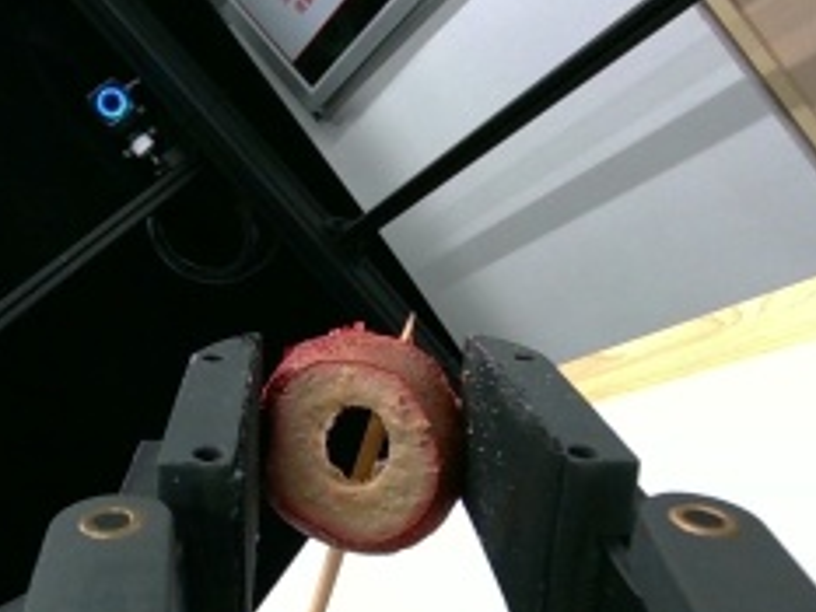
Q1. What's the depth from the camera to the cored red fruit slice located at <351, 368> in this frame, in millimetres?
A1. 104

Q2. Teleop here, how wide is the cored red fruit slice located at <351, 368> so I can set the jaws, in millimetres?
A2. 27

